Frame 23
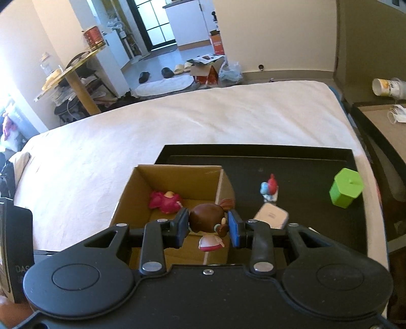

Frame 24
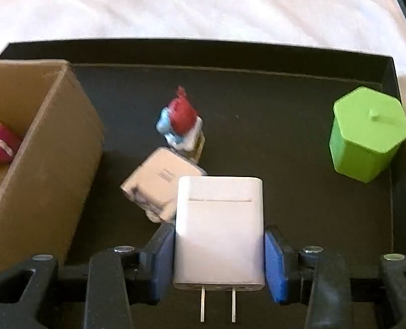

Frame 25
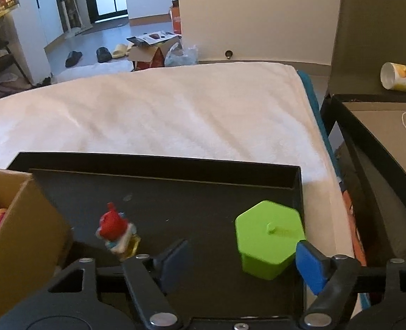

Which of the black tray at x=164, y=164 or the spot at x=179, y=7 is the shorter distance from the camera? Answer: black tray at x=164, y=164
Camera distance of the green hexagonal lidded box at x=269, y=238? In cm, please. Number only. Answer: 18.1
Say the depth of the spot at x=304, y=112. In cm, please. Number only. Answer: 33.8
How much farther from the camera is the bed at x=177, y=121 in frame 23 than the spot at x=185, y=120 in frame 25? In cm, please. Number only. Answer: 14.0
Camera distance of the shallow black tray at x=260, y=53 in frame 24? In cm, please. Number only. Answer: 30.9
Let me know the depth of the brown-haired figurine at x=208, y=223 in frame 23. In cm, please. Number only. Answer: 12.3
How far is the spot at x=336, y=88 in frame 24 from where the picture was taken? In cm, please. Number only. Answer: 30.3
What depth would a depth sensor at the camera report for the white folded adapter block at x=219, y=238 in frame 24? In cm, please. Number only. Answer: 12.6
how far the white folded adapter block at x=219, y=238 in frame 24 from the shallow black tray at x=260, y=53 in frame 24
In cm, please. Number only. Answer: 22.3
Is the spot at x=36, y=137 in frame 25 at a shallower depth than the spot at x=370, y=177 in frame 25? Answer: nope
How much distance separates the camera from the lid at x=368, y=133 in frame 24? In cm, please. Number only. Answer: 22.5
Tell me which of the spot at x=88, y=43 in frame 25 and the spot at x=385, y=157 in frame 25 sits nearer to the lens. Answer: spot at x=385, y=157 in frame 25
